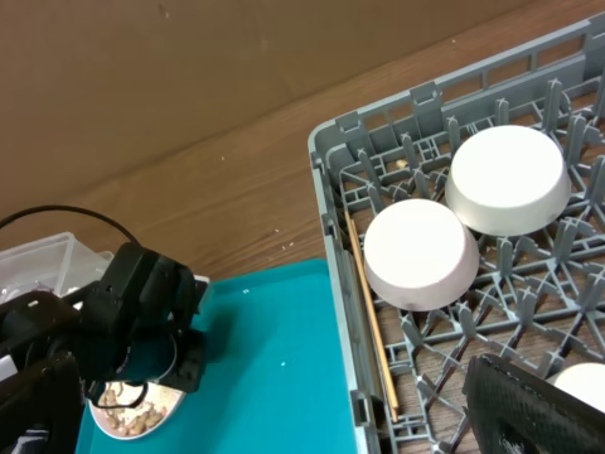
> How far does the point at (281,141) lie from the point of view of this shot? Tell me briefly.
Roughly 69.2 cm.
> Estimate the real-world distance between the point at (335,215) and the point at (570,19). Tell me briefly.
Somewhere around 43.0 cm.
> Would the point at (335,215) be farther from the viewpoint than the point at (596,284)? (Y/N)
Y.
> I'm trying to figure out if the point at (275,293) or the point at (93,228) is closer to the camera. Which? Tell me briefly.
the point at (275,293)
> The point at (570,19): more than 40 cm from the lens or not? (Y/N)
Y.
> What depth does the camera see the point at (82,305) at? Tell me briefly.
It's 35.3 cm away.
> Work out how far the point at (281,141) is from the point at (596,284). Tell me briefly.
The distance is about 48.2 cm.
